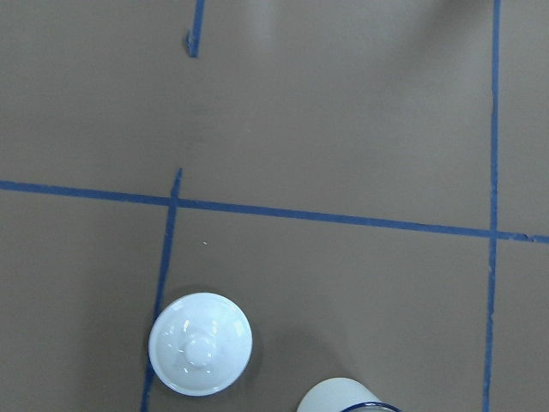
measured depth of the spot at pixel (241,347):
441 mm
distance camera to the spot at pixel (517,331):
502 mm
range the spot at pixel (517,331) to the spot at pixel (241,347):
350 mm
